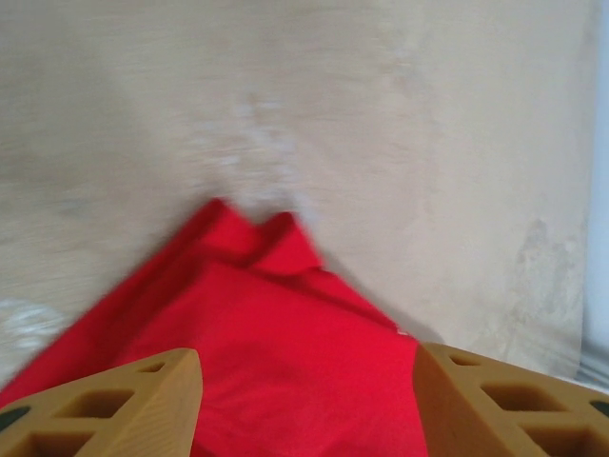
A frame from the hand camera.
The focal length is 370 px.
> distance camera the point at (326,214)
18.4 centimeters
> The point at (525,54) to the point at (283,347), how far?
26.8 centimeters
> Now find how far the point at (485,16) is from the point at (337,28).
12.5 centimeters
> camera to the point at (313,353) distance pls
19.6 centimeters
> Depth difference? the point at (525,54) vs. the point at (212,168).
12.9 centimeters
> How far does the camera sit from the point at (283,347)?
18.0 centimeters
